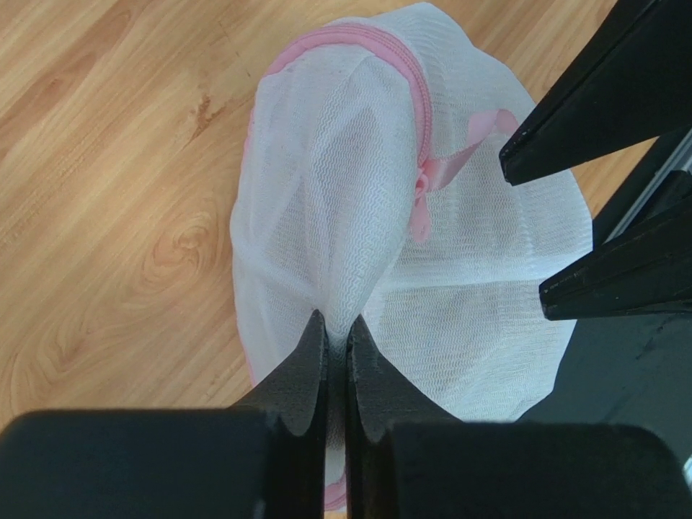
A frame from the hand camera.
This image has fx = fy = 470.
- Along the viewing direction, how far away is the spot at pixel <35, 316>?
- 23 centimeters
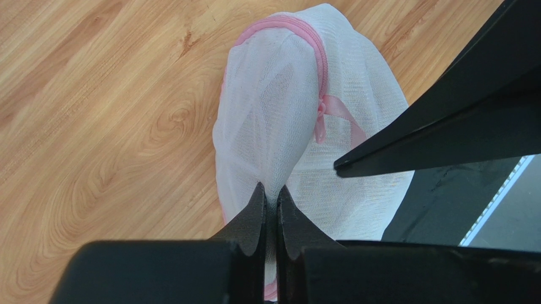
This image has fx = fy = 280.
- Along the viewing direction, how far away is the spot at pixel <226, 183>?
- 18 centimeters
